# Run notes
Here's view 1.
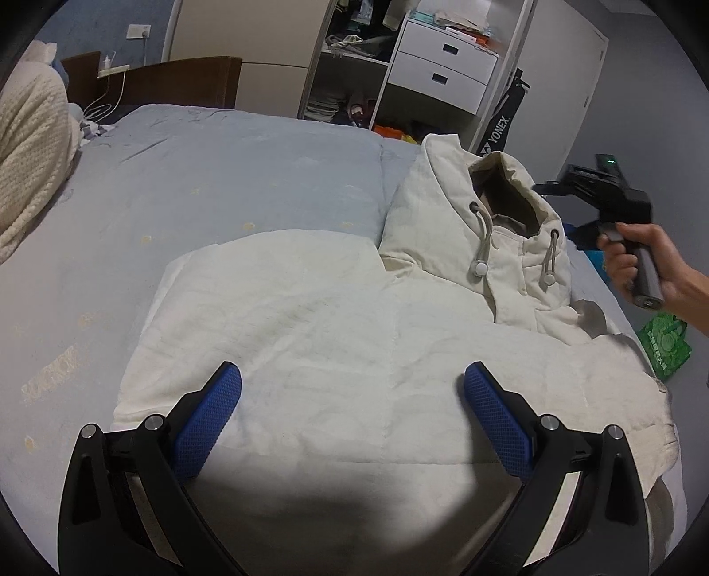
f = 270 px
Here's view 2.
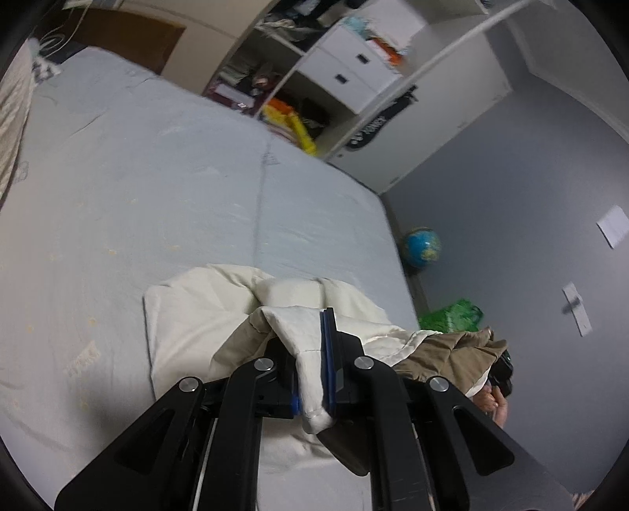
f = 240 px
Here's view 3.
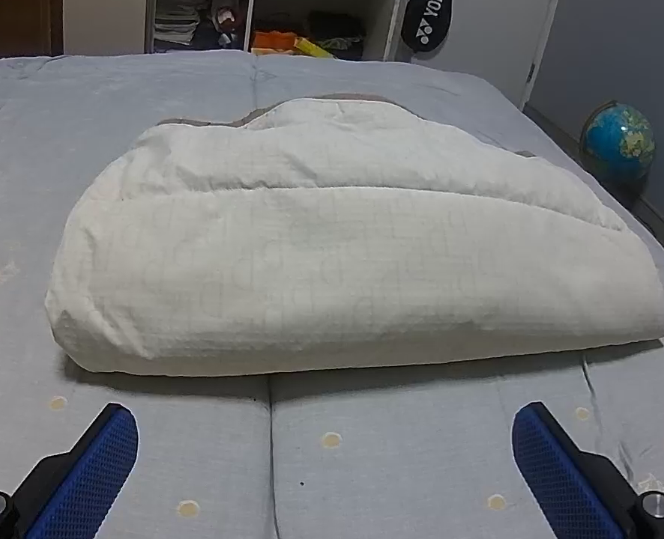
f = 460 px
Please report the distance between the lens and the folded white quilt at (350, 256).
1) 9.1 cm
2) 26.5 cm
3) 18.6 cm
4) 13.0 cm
2
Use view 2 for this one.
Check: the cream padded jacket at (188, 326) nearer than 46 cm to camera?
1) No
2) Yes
2
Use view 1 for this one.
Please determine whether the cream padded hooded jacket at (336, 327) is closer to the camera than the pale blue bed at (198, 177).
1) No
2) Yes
2
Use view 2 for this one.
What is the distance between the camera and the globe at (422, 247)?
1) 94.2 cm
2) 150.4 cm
2
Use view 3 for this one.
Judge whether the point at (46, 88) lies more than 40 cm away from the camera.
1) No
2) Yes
2
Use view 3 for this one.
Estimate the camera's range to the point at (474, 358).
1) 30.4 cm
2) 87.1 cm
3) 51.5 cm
1
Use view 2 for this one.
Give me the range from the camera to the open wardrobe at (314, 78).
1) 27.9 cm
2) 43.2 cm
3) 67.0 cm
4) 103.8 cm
4
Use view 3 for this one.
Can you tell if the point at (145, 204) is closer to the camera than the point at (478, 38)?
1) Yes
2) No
1
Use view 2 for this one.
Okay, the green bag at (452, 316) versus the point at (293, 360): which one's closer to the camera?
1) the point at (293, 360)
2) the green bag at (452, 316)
1
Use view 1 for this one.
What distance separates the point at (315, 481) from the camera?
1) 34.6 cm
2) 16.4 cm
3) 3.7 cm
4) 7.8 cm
4
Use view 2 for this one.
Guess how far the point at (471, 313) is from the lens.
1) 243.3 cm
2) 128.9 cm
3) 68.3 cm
2
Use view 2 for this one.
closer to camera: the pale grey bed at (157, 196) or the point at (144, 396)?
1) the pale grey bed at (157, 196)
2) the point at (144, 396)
2
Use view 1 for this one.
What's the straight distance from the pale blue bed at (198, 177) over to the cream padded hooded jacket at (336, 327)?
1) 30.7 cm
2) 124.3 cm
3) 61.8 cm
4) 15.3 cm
1
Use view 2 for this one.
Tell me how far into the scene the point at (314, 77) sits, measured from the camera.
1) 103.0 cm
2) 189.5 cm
1
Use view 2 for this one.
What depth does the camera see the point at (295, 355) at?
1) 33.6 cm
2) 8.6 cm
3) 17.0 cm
2
